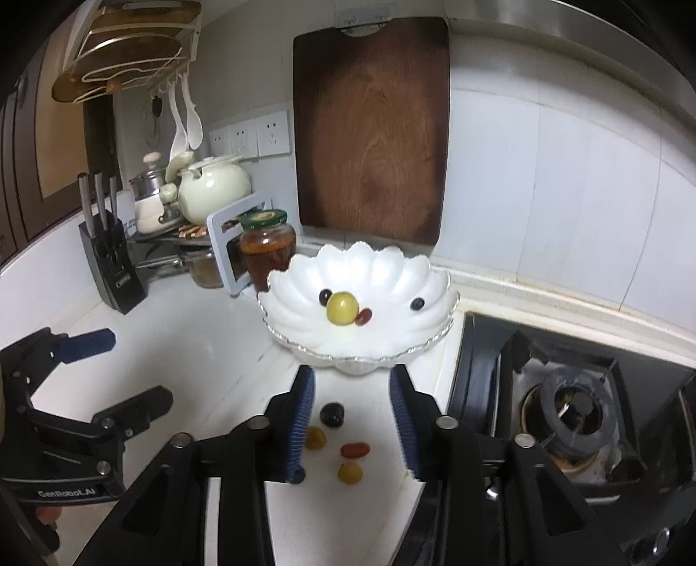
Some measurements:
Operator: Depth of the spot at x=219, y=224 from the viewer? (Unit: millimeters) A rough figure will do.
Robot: 400
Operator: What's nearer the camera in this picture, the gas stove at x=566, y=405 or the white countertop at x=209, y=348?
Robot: gas stove
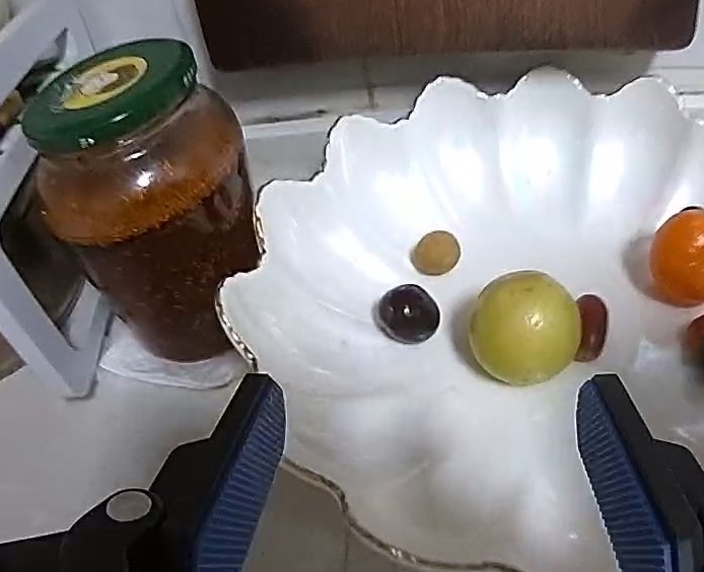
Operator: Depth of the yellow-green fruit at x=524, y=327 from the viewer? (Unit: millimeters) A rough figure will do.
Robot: 244
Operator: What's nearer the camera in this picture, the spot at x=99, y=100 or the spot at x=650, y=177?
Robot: spot at x=99, y=100
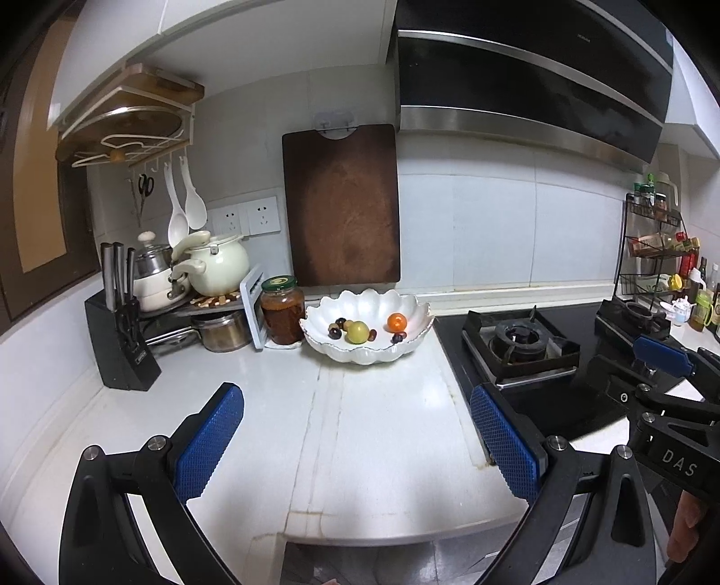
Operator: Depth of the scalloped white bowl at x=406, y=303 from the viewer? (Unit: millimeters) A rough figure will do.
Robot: 672
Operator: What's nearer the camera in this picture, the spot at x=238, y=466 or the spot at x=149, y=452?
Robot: spot at x=149, y=452
